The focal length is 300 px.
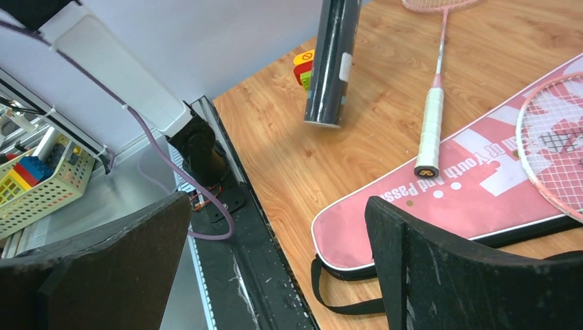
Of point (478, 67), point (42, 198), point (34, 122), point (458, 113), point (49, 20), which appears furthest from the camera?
point (34, 122)

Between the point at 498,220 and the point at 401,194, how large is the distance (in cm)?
10.8

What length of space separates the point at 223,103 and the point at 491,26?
581 mm

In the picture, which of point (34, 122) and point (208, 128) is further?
point (34, 122)

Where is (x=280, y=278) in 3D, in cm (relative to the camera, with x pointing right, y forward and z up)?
(-1.0, 40.0, -15.7)

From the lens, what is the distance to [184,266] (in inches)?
18.57

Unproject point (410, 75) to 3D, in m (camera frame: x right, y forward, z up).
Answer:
(0.226, 0.543, 0.161)

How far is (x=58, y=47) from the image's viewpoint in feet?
1.062

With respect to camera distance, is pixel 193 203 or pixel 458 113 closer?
pixel 458 113

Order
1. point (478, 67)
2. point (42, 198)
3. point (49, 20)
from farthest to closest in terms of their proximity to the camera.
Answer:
point (42, 198) > point (478, 67) > point (49, 20)

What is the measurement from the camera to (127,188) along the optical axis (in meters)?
0.662

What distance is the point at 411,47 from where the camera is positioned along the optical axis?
593mm

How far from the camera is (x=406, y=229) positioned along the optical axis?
9.6 cm

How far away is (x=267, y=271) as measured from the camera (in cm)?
41.5

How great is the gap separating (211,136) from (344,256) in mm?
279

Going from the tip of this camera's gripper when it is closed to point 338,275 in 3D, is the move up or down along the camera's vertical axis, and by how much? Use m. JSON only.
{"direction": "down", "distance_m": 0.119}

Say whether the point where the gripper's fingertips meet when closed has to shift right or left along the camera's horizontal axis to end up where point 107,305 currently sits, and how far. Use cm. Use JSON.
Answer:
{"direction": "left", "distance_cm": 4.6}

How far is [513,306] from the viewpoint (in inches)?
2.11

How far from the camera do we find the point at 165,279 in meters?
0.120

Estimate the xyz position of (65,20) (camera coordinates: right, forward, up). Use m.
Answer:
(-0.241, 0.316, 0.154)

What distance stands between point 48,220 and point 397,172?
0.794 m

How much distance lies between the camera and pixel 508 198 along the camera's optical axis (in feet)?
1.115

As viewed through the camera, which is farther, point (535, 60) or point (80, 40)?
point (535, 60)

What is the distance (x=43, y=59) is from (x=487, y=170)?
32.17 inches

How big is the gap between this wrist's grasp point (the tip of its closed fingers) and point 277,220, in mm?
319

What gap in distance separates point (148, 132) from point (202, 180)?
12.0 cm

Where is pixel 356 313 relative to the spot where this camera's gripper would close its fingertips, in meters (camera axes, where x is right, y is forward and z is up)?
(0.083, 0.185, -0.154)
